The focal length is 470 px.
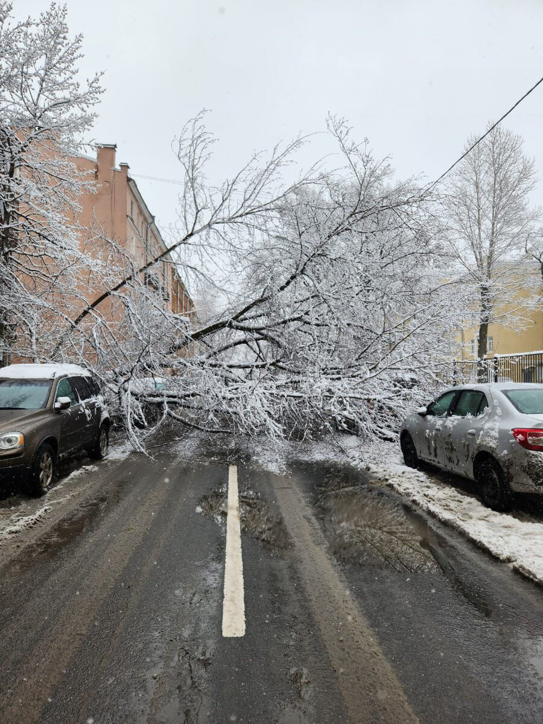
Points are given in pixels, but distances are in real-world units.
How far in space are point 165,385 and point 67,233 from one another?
16.9 ft

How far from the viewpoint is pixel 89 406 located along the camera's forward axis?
891cm

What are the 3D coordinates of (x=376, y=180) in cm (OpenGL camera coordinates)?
(228, 397, -1031)

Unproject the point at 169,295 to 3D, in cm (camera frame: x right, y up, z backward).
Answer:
(-248, 161, -1156)

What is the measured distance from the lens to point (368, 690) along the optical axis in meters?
2.45

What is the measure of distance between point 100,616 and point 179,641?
27.3 inches

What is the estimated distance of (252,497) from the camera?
6.46 metres

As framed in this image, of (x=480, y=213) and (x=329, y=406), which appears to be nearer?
(x=329, y=406)

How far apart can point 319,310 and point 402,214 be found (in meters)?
2.79

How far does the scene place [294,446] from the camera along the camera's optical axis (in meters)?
11.0

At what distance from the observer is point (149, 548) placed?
4.49 meters

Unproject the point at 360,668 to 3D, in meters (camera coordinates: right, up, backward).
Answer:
(0.49, -1.70, -2.63)

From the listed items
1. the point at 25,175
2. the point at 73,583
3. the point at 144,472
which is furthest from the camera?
the point at 25,175

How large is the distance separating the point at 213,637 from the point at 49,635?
3.44ft

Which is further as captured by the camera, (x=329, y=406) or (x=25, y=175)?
(x=25, y=175)

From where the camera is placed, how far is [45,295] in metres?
12.4

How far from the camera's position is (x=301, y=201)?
10438 mm

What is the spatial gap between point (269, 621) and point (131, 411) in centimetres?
715

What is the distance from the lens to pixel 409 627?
308cm

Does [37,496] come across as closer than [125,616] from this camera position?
No

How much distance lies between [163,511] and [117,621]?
260cm

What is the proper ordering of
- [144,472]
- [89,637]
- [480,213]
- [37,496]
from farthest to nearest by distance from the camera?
[480,213] > [144,472] > [37,496] > [89,637]

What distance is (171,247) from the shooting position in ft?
36.2
